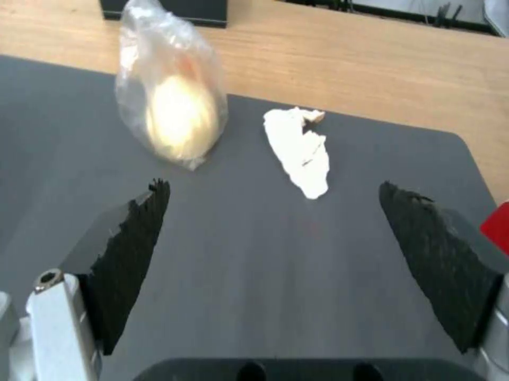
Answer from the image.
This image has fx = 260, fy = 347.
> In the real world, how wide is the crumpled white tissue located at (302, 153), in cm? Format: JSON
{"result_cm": 5.3}
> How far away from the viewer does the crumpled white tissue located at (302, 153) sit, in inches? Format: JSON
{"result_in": 10.8}
